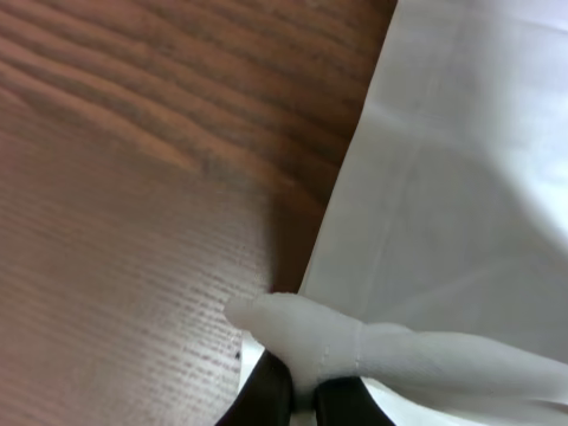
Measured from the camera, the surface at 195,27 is 16 cm away.
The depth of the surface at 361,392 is 6 cm.
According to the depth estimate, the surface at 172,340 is 16 cm from the camera.
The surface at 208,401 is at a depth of 16 cm.
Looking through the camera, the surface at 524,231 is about 15 cm away.
